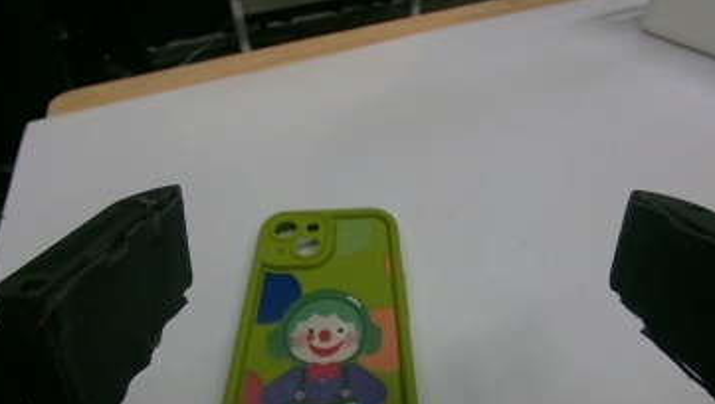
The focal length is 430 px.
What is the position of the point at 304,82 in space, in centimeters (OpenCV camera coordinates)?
(-4.8, -10.9, 38.8)

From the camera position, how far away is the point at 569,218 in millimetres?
248

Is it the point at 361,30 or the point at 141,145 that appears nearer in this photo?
the point at 141,145

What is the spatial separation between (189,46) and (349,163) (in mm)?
2000

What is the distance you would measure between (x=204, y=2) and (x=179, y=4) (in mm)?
114

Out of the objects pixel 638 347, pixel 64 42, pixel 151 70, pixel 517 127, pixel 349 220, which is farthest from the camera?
pixel 151 70

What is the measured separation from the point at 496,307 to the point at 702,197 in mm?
159

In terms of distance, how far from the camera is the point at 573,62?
394mm

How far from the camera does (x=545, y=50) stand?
0.41 m

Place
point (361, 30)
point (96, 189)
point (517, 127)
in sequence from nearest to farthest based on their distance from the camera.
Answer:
point (96, 189) < point (517, 127) < point (361, 30)

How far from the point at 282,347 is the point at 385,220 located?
0.09 m

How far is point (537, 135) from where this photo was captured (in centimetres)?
31.0

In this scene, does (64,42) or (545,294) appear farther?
(64,42)

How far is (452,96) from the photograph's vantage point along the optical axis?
14.06 inches

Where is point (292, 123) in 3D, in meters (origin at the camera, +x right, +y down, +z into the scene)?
(-0.051, -0.062, 0.337)

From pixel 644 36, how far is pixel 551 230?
319 mm

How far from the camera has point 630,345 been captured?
0.19 meters

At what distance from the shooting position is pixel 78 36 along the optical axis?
149.1cm

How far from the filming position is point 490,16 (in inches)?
20.86

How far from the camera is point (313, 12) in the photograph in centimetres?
214.5

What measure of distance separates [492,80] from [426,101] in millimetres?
71

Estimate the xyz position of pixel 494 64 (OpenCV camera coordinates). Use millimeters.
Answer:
(128, -129, 397)

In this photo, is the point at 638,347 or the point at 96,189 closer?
the point at 638,347
